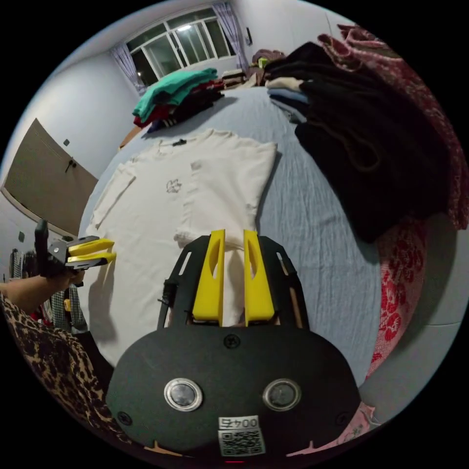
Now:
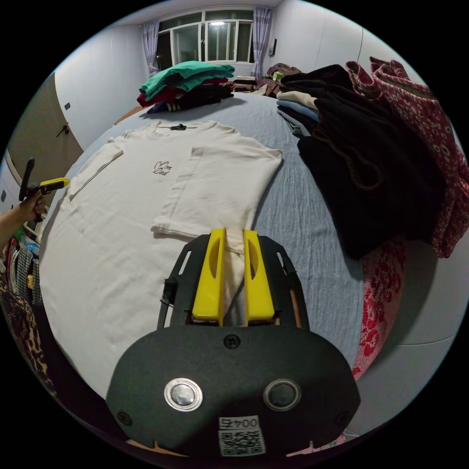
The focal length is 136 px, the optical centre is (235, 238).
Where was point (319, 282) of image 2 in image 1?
[331, 270]
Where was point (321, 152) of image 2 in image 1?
[318, 137]
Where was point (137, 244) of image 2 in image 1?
[165, 258]
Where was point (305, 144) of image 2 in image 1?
[301, 132]
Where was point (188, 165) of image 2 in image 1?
[195, 179]
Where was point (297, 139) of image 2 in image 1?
[294, 127]
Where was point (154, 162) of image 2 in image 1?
[165, 182]
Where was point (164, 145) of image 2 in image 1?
[170, 164]
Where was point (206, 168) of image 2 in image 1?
[212, 179]
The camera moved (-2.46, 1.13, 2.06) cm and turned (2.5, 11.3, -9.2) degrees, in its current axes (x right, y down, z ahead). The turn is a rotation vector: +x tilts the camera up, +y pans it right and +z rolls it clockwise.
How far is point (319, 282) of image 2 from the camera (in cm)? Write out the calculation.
Same point in image 1: (331, 270)
Lens distortion: too large to triangulate
Depth by eye ≈ 16.7 cm
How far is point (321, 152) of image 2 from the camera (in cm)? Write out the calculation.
Same point in image 1: (318, 137)
Lens distortion: too large to triangulate
Depth by eye ≈ 20.7 cm
